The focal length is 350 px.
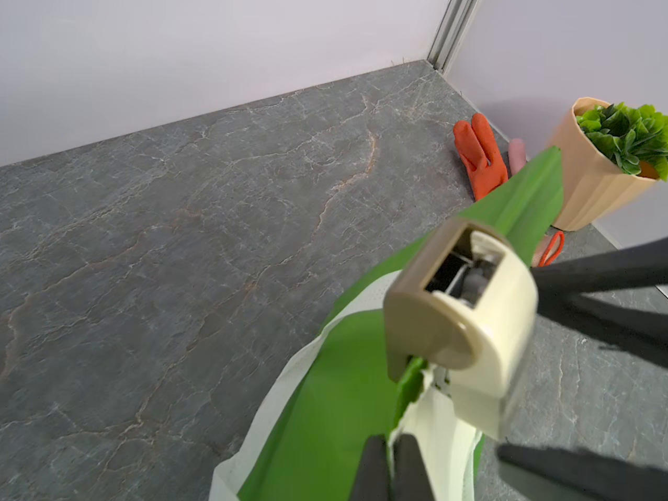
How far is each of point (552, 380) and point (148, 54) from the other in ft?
1.67

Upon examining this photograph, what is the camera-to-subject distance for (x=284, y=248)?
0.37 m

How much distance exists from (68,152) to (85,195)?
0.174 ft

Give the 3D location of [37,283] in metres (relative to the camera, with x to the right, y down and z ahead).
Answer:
(-0.228, 0.025, 0.310)

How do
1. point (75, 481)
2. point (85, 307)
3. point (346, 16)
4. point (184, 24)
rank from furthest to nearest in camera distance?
point (346, 16)
point (184, 24)
point (85, 307)
point (75, 481)

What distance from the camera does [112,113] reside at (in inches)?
15.11

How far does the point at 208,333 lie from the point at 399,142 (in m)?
0.34

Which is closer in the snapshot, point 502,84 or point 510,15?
point 510,15

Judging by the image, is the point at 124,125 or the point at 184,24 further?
the point at 124,125

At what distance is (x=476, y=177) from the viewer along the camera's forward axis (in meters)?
0.45

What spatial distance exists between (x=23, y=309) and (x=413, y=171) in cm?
40.3

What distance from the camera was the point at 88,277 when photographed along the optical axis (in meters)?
0.32

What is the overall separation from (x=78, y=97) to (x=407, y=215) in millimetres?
340

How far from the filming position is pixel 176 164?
39.4cm

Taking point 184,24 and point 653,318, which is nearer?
point 653,318

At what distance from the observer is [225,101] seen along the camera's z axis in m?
0.45

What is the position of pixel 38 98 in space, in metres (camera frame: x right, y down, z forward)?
(-0.251, -0.122, 0.344)

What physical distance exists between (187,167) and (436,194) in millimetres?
293

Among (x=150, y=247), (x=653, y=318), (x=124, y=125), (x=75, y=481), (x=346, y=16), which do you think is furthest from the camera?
(x=346, y=16)

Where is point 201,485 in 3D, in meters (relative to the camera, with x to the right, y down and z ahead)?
(-0.091, 0.154, 0.258)

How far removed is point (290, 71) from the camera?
0.48m

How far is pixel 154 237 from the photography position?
1.142 feet

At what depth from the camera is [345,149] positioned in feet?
1.50
